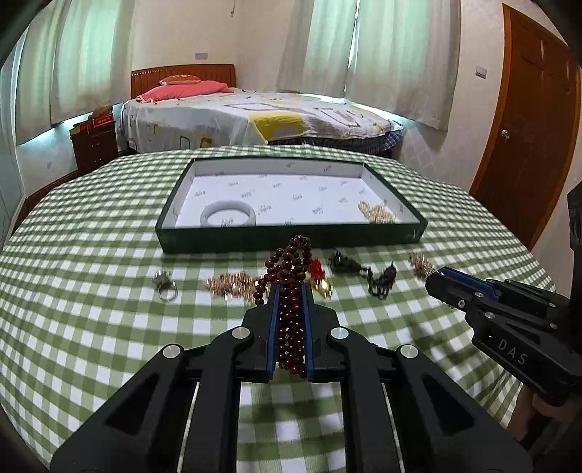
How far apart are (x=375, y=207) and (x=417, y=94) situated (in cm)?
156.9

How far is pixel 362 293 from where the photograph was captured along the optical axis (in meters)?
0.206

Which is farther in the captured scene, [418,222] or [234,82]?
[234,82]

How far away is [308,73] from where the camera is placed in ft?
5.427

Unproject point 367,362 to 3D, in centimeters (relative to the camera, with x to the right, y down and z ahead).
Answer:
(2.4, 4.1, 6.1)

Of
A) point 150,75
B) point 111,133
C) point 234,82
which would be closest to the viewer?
point 111,133

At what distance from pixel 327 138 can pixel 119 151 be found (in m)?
2.070

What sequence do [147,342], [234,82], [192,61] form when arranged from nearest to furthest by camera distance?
[147,342], [192,61], [234,82]

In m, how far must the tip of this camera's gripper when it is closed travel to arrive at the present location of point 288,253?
0.024

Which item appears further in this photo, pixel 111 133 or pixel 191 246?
pixel 111 133

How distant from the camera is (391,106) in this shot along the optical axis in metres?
1.374

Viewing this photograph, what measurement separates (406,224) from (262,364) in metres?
0.245

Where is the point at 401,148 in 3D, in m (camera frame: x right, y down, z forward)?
(0.886, -0.698, 1.571)

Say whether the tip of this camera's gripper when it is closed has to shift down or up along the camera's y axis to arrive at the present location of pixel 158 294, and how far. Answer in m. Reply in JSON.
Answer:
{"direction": "down", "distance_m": 0.020}

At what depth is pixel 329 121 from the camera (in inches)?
32.88

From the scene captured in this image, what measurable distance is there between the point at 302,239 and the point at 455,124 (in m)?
1.801

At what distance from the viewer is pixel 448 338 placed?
16.3 cm

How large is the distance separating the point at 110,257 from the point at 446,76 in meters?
1.890

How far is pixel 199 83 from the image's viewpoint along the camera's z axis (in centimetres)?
172.2

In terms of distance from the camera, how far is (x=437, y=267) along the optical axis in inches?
9.65

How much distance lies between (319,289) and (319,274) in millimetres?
16

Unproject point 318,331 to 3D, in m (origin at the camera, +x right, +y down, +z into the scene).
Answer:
(0.011, 0.038, 0.082)

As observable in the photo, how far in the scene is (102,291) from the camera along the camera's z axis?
0.529ft

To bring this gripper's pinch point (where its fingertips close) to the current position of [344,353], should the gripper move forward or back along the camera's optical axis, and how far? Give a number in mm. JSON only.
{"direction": "back", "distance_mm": 62}

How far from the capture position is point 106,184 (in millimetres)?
336

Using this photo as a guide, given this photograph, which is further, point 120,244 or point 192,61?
point 192,61

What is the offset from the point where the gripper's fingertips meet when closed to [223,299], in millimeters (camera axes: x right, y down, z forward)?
(-59, 21, 54)
